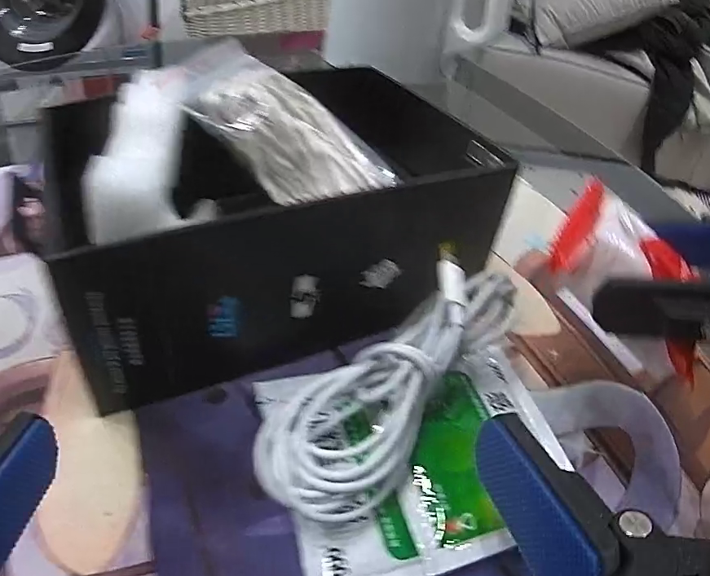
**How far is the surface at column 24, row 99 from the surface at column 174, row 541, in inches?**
A string stretched from the surface at column 24, row 99 to the surface at column 174, row 541 would measure 17.5 in.

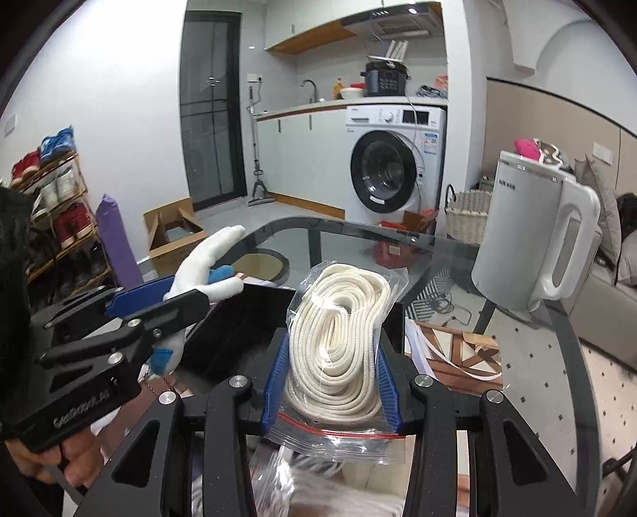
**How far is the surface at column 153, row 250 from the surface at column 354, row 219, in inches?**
A string stretched from the surface at column 153, row 250 to the surface at column 354, row 219 would measure 49.7 in.

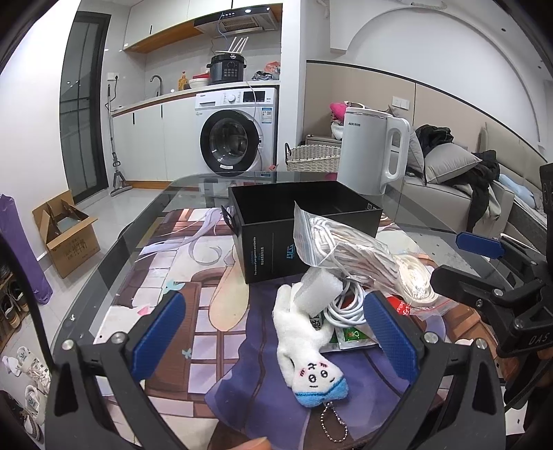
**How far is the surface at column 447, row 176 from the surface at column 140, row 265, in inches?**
A string stretched from the surface at column 447, row 176 to the surface at column 140, row 265 would measure 64.4 in.

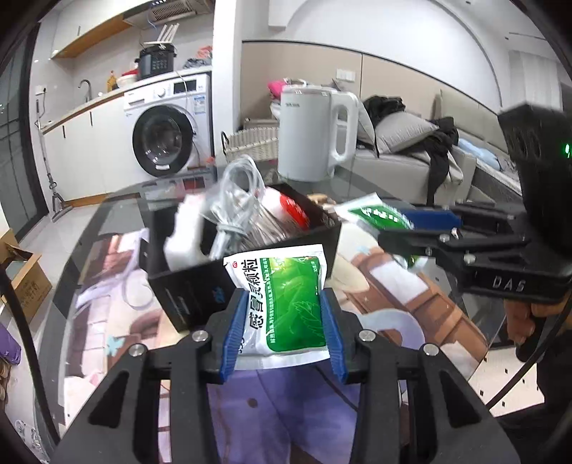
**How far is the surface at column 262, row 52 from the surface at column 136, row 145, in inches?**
A string stretched from the surface at column 262, row 52 to the surface at column 136, row 145 would measure 48.5 in.

